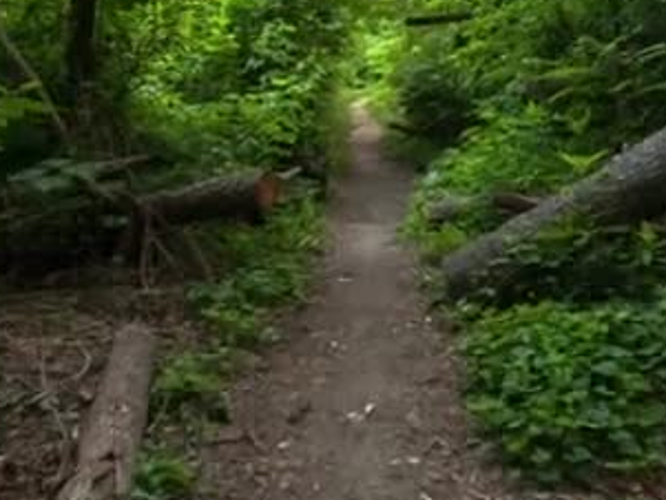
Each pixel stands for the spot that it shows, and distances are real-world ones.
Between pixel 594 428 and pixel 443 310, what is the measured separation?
235cm

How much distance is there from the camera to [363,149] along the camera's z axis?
14917mm

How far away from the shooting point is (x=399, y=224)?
9412 millimetres

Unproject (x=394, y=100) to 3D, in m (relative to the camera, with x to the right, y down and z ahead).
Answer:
(1.16, -2.79, 14.84)

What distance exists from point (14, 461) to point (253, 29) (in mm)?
8121

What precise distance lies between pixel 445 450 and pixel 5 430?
228cm

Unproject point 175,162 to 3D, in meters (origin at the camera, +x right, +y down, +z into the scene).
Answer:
(-1.45, -0.81, 7.44)

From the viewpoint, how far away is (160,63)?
28.5ft

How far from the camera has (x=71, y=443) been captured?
4.03 meters

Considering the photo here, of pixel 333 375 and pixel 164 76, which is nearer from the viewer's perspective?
pixel 333 375

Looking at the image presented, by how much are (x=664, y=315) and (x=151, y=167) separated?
15.3 ft

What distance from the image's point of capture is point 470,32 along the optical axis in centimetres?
995

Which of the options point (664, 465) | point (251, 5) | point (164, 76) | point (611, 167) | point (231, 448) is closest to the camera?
point (664, 465)

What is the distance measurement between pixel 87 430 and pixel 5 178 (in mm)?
3043

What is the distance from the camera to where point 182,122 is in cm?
810

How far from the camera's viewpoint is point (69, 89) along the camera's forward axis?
685 centimetres

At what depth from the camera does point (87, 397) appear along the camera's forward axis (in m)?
4.46

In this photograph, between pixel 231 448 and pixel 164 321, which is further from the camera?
pixel 164 321

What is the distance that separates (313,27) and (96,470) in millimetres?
9077

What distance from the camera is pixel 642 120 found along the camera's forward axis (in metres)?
7.24

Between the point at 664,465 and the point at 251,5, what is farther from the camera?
the point at 251,5

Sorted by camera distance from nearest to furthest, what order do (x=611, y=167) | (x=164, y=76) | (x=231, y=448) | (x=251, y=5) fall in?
(x=231, y=448) → (x=611, y=167) → (x=164, y=76) → (x=251, y=5)

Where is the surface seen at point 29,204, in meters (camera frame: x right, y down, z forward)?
(-2.31, -0.35, 6.17)
